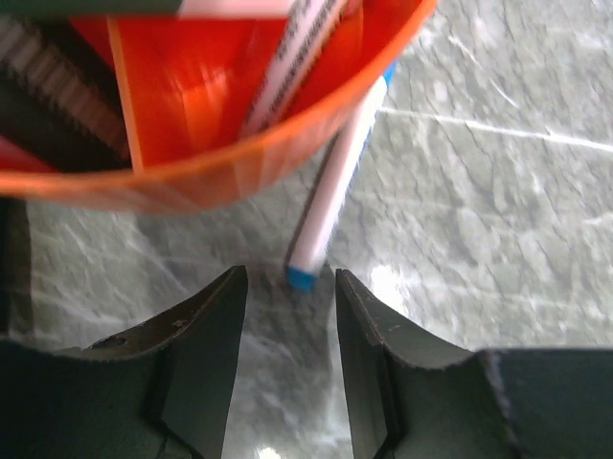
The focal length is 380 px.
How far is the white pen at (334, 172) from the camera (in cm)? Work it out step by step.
Physical span ~ 1.2 cm
Endpoints: (323, 168), (350, 178)
Span in pixels = sqrt((350 - 323)**2 + (178 - 168)**2) = 29 px
Depth = focal length * physical span / span in pixels = 380 * 1.2 / 29 = 15.7 cm
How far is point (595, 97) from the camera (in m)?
0.182
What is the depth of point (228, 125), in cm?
15.2
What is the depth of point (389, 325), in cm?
8.8
